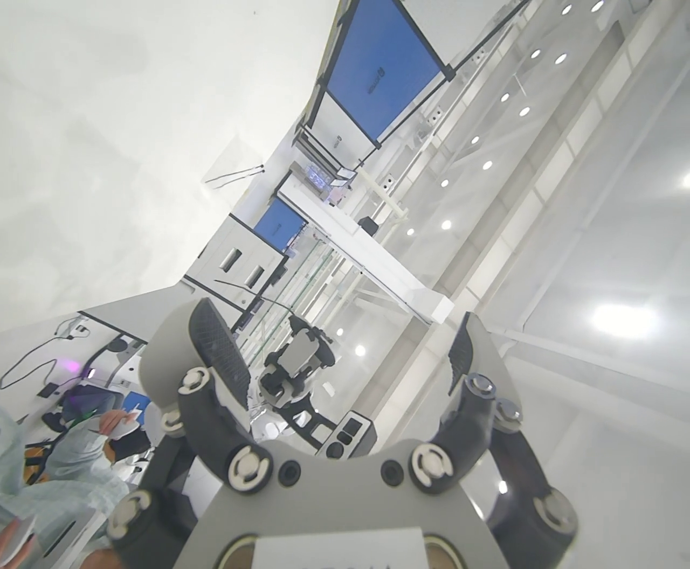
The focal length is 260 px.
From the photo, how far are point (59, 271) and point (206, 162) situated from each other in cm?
22.6

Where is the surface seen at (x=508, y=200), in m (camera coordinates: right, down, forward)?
(2.877, -1.713, 4.118)

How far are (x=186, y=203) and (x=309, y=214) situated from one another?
11.667 feet

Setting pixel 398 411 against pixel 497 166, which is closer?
pixel 398 411

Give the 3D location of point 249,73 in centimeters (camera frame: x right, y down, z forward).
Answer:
(-11.0, -27.7, 29.2)

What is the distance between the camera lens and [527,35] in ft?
14.440

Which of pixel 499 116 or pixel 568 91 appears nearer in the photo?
pixel 568 91

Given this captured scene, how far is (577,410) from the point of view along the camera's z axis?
2763mm

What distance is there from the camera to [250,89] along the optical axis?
1.058 ft

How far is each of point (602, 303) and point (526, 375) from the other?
4.083 ft

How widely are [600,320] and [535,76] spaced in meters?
4.823

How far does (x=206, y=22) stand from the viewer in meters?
0.182

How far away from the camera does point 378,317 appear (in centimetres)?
478.2

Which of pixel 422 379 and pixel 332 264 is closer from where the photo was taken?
pixel 422 379

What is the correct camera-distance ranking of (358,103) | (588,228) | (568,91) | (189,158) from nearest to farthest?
(189,158)
(358,103)
(588,228)
(568,91)

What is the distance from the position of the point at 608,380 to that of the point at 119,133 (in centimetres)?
415.3

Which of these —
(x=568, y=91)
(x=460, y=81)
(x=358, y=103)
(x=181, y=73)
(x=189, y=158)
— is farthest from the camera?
(x=460, y=81)

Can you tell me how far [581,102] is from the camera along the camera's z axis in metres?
3.760

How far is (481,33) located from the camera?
152.1 cm

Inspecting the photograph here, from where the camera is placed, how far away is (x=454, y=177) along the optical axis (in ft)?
16.633

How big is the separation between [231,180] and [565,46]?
7.136 m

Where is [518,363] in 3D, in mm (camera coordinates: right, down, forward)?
(2536, 890, 3429)

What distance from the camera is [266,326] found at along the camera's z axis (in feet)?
16.622
